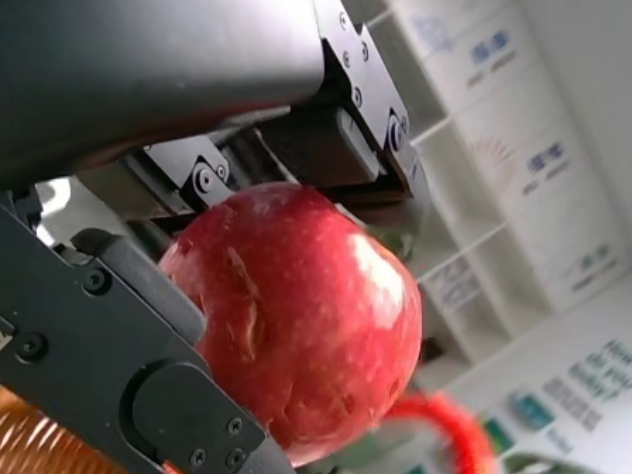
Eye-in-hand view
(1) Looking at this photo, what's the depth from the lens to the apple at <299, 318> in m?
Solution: 0.13
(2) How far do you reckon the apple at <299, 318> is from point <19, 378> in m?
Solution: 0.06
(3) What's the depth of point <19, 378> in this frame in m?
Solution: 0.08
